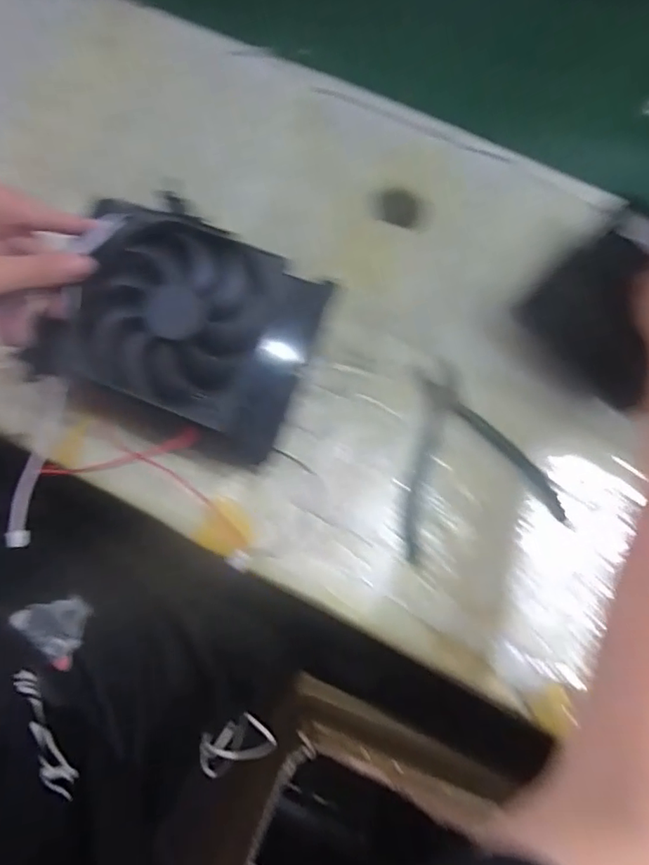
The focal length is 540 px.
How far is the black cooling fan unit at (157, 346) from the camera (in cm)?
35.2
